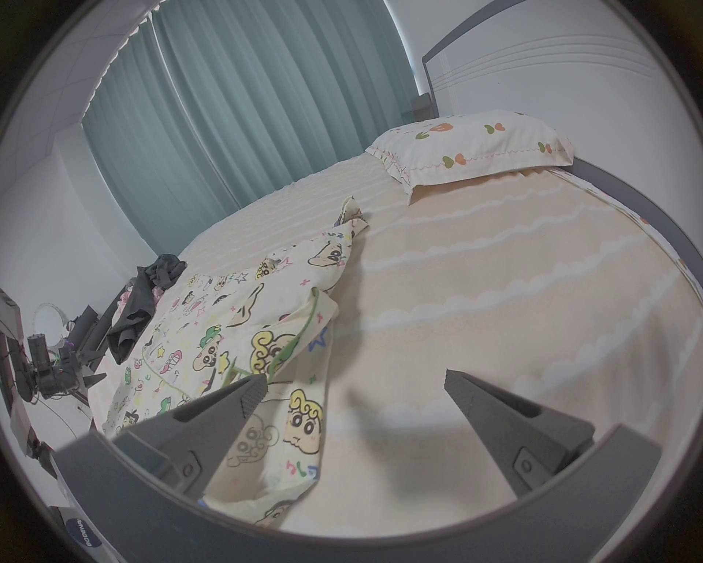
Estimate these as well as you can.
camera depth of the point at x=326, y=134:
1136 millimeters
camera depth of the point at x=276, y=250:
270 millimeters
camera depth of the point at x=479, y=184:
278 millimeters
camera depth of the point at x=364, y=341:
150 millimeters
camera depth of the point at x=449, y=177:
277 millimeters
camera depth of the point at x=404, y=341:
138 millimeters
